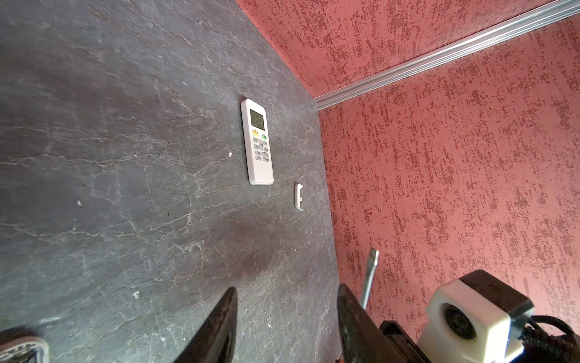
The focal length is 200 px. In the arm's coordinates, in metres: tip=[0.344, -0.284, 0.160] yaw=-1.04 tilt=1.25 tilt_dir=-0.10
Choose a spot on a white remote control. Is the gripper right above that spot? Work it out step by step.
White remote control: at (258, 154)
Where the gripper would land: (119, 290)
Error right in the image ≈ 0.136 m
Error up in the image ≈ 0.178 m
Image right, in the arm's axes = (cos(yaw), sin(yaw)) = (cos(-1.04), sin(-1.04)) = (0.506, -0.862)
Image up, in the arm's axes = (-sin(yaw), cos(yaw)) = (0.862, 0.506)
Move = error right · image right + error up · image up = 0.136 · (0.506, -0.862) + 0.178 · (0.862, 0.506) = (0.222, -0.027) m
Target = tip + move = (0.344, -0.284) + (0.222, -0.027) = (0.566, -0.311) m
Distance to move = √(0.222² + (-0.027)²) = 0.224 m
Lined up (within 0.02 m)? 0.224 ≥ 0.02, so no
